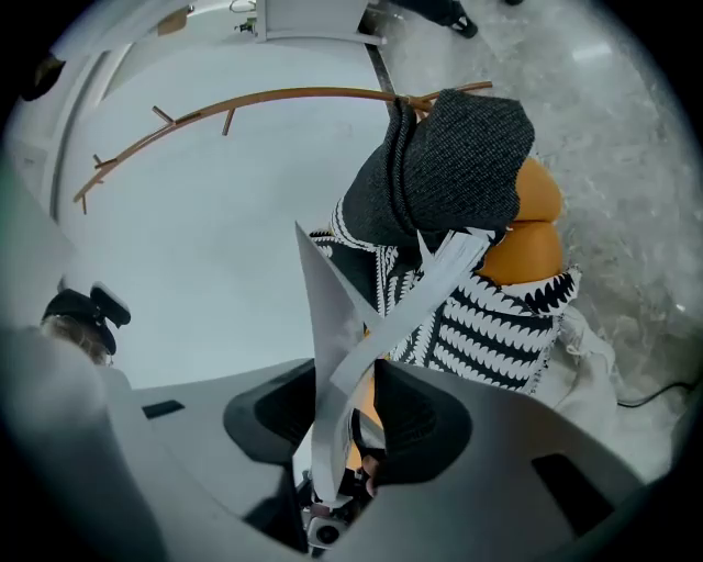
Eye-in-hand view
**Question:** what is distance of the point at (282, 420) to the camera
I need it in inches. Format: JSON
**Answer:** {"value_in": 2.4}

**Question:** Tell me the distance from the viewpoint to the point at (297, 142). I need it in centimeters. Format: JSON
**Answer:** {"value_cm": 73.2}

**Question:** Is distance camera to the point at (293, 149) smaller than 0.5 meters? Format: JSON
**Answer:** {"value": false}

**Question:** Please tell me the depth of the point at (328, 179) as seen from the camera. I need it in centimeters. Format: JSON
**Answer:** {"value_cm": 76.4}

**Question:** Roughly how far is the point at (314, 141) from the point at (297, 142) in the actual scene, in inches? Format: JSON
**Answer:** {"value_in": 3.9}

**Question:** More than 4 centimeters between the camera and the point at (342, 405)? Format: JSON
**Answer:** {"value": true}

